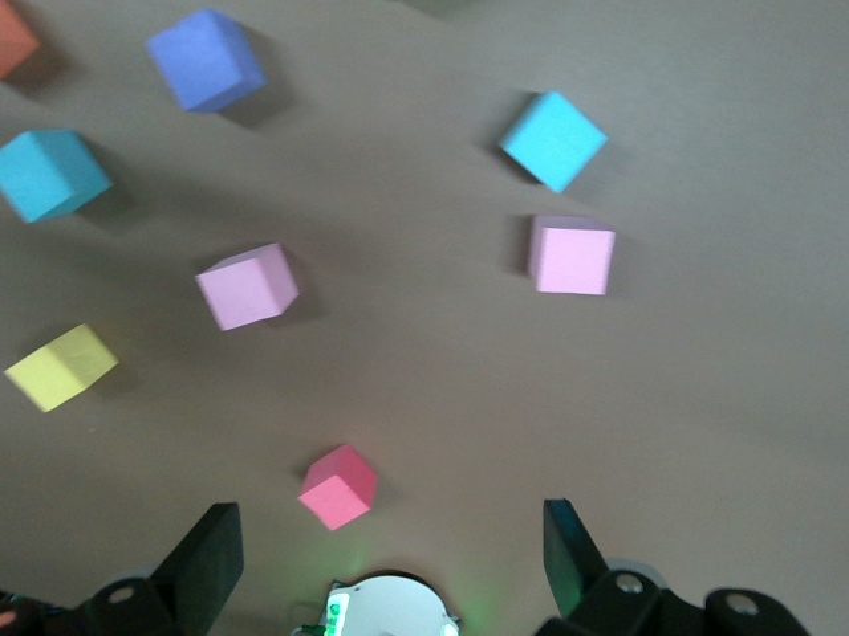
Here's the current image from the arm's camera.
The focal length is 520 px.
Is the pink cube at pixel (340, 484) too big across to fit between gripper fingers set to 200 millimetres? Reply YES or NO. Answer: NO.
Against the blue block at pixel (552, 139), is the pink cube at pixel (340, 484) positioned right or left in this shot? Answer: Left.
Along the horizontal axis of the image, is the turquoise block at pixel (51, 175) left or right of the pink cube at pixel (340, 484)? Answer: Left.
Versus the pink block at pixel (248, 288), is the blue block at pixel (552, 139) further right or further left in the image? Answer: Right.
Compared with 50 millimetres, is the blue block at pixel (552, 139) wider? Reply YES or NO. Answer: YES.
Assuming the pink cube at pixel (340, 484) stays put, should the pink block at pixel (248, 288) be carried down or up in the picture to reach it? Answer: Down.
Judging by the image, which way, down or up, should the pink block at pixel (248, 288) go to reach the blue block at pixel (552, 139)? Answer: Up.
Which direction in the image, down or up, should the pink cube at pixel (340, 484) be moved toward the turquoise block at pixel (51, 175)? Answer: Up.
